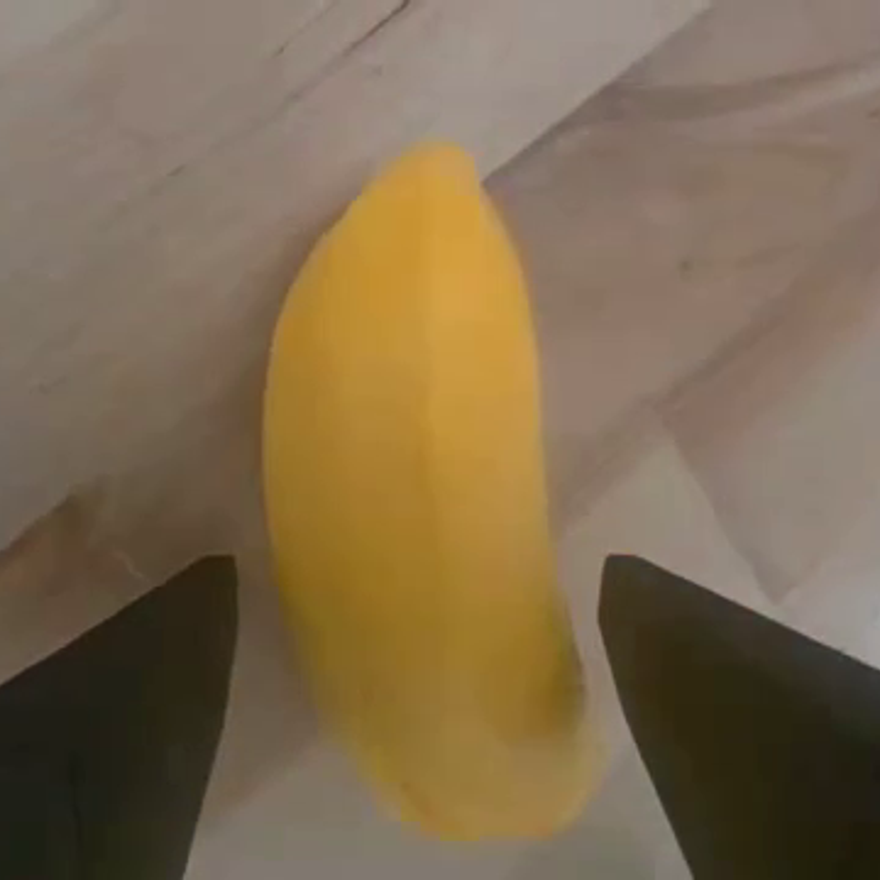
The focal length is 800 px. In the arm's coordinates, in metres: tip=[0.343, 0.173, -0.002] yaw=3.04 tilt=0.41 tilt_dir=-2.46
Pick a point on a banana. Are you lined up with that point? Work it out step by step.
Banana: pixel (421, 490)
Where the gripper would land: (431, 579)
Error right in the picture ≈ -0.011 m
Error up in the picture ≈ 0.016 m
Picture right, in the arm's axes = (cos(yaw), sin(yaw)) = (cos(3.04), sin(3.04)) = (-0.995, 0.101)
Picture up, in the arm's axes = (-sin(yaw), cos(yaw)) = (-0.101, -0.995)
Move = error right × picture right + error up × picture up = -0.011 × (-0.995, 0.101) + 0.016 × (-0.101, -0.995) = (0.009, -0.017) m
New position = tip + move = (0.343, 0.173) + (0.009, -0.017) = (0.352, 0.156) m
Distance to move = √(0.009² + (-0.017)²) = 0.019 m
Lined up (within 0.02 m)? 0.019 < 0.02, so yes
